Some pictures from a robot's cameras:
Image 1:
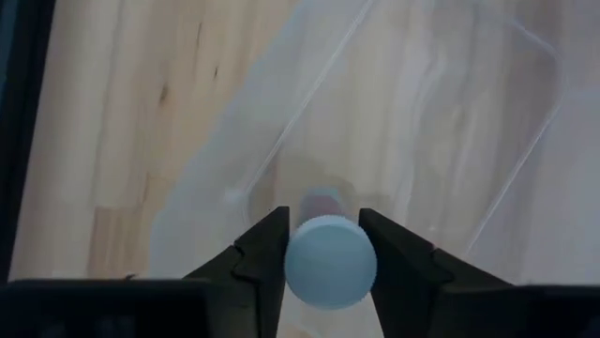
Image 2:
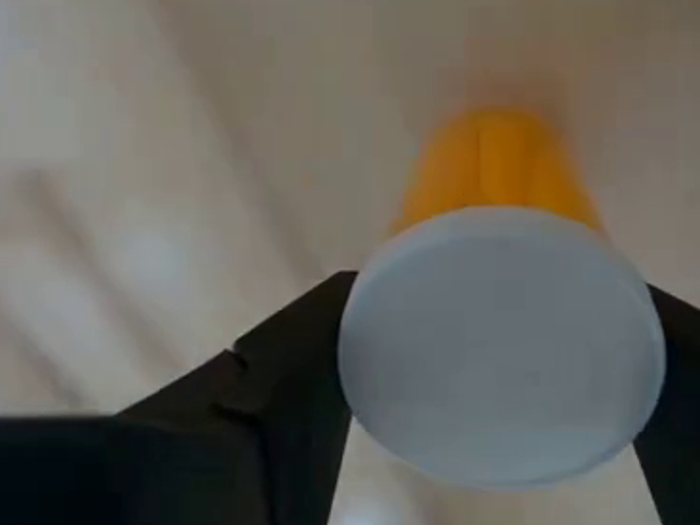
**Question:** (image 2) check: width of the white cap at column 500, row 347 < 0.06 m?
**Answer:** Yes

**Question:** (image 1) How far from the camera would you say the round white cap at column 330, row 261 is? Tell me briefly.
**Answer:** Approximately 0.078 m.

